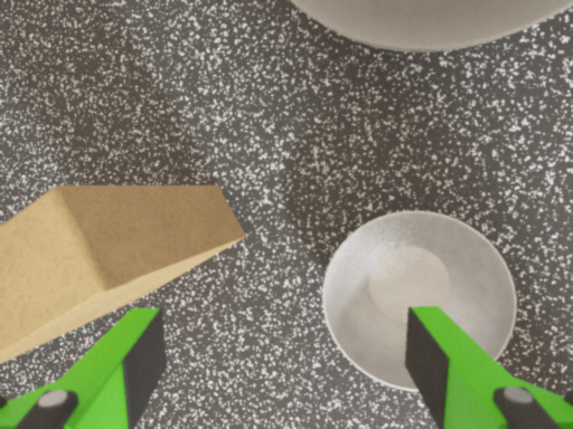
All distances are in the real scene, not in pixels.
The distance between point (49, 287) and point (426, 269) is 18.8 centimeters.
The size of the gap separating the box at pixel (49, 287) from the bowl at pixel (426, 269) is 5.9 centimeters.
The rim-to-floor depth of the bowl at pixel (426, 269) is 3.7 centimeters.
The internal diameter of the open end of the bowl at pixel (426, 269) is 9.0 centimeters.
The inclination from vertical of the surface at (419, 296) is 90 degrees.
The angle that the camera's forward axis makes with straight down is 14 degrees.
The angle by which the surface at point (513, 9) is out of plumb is 29 degrees.
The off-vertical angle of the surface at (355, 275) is 45 degrees.
